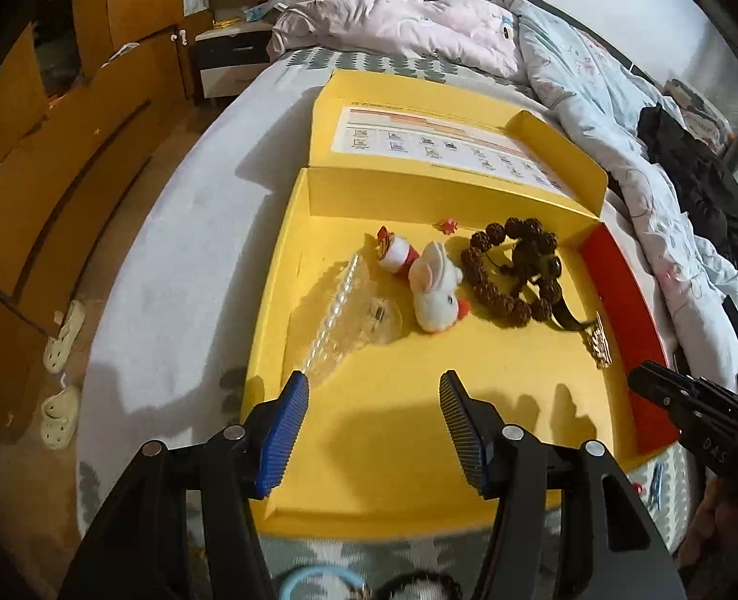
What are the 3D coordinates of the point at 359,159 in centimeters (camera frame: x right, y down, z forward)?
(-0.9, -12.3, 23.8)

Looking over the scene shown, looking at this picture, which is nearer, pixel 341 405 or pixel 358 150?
pixel 341 405

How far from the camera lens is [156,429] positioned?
15.1 cm

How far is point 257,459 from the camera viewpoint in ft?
0.22

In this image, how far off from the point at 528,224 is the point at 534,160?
0.19 m

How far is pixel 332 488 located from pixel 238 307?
5.48 inches

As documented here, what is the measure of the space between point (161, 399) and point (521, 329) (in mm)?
283

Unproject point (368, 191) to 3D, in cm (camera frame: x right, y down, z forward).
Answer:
(0.0, -9.6, 24.7)

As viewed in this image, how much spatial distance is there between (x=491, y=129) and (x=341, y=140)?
0.28m

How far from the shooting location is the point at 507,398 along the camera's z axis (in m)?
0.19

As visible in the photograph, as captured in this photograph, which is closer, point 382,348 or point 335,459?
point 335,459

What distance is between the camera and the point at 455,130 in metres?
0.33

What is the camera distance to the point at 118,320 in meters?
0.19

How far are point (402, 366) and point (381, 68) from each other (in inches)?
24.17

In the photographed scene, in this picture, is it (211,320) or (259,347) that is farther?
(211,320)

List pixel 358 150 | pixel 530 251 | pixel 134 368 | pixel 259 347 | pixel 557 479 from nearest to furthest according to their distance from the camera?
pixel 557 479 < pixel 259 347 < pixel 134 368 < pixel 530 251 < pixel 358 150

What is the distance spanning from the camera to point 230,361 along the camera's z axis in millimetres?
181

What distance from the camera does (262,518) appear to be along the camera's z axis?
0.11 meters

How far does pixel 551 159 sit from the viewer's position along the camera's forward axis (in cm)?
33.2

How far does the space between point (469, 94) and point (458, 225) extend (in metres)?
0.29

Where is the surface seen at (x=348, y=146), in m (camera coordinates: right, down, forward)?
(-0.019, -0.146, 0.253)

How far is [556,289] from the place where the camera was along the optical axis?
0.664 feet

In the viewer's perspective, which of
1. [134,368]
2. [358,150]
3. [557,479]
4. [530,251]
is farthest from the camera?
[358,150]
